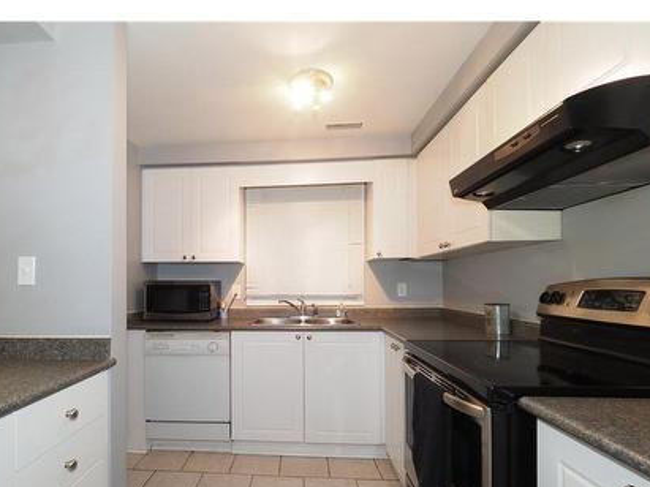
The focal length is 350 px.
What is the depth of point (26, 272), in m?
1.382
